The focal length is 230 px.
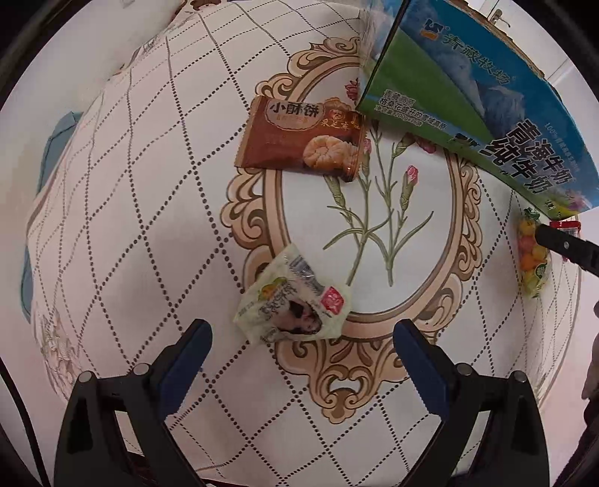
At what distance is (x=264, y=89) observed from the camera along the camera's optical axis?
17.1 cm

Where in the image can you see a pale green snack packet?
(294,300)

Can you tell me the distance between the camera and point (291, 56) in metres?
0.175

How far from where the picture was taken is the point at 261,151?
0.166m

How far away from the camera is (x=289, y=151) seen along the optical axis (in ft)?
0.545

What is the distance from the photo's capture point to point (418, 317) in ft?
0.535

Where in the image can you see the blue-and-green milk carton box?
(468, 104)

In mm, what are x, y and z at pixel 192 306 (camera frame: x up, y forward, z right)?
(-37, 158, -77)

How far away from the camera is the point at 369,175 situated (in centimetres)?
17.1

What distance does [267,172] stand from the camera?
168 millimetres

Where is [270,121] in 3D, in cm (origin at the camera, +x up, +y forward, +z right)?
(11.0, 16.8, -2.1)

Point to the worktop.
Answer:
[157, 232]

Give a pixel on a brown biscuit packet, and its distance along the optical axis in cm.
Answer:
(300, 139), 16.7 cm

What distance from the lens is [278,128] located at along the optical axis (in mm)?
167

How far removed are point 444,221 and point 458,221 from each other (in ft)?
0.061
